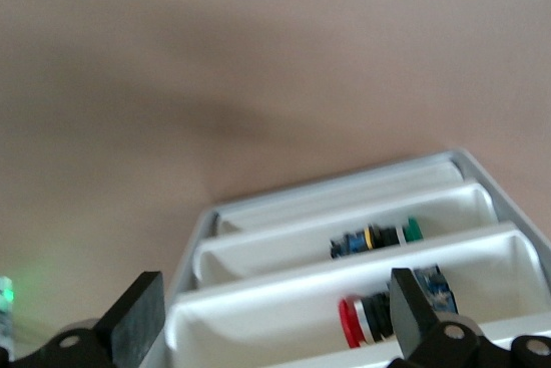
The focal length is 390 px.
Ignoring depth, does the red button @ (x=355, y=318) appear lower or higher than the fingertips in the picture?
Lower
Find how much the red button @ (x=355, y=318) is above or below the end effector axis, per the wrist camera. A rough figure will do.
Down: 72 mm
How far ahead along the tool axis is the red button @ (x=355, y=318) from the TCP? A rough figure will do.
91 mm
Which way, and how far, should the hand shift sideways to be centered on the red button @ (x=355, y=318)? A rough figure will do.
Right: 45 mm
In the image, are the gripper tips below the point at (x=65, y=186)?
Yes
